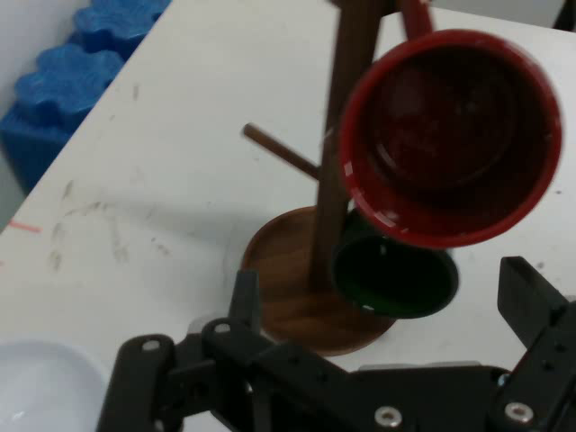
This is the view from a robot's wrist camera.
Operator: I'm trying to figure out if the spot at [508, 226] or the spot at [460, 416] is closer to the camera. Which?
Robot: The spot at [460, 416]
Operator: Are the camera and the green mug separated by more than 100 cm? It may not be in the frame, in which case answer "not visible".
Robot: Nope
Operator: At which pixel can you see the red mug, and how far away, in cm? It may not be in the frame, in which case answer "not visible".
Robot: [450, 135], 31.7 cm
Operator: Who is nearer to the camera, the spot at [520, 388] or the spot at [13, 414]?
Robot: The spot at [520, 388]
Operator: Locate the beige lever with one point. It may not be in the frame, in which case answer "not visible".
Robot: not visible
